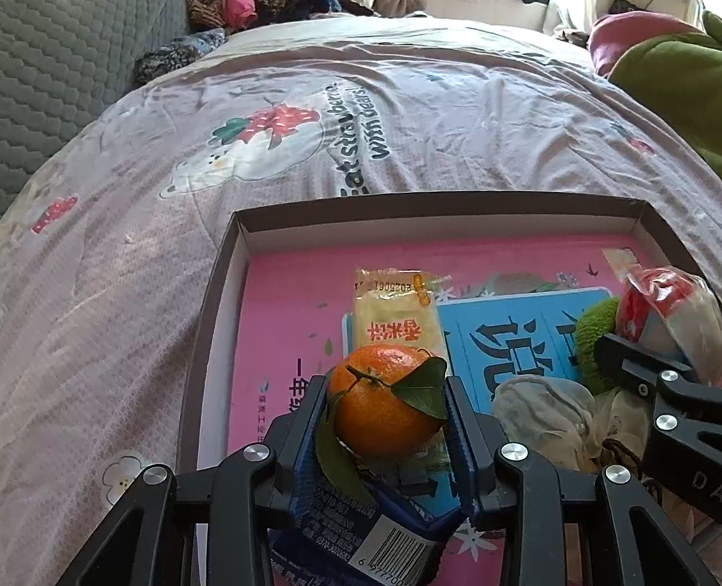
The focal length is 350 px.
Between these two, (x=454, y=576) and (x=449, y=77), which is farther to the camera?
(x=449, y=77)

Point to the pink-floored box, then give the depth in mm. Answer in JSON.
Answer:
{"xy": [214, 316], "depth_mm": 161}

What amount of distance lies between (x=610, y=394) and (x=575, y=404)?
0.063 feet

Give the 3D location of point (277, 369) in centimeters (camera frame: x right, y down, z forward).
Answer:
(-4.0, 3.7, 16.3)

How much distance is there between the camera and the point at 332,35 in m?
0.761

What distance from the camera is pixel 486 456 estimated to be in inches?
2.90

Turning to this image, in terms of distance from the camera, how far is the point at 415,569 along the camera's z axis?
0.274 feet

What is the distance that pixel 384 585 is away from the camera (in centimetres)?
8.1

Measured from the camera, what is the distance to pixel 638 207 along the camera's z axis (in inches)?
7.76

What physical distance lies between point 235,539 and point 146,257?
221 millimetres

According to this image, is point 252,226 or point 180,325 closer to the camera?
point 180,325

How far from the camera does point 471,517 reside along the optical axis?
63mm

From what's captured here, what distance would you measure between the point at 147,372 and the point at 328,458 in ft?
0.404

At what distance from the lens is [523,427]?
0.358ft

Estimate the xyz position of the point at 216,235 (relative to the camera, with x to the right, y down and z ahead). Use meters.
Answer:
(-0.100, -0.039, 0.225)

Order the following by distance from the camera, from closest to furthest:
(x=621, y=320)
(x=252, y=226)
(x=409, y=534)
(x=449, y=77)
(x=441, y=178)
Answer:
(x=409, y=534) → (x=621, y=320) → (x=252, y=226) → (x=441, y=178) → (x=449, y=77)

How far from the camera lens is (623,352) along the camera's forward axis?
4.43 inches

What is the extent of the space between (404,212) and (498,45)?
2.795 feet
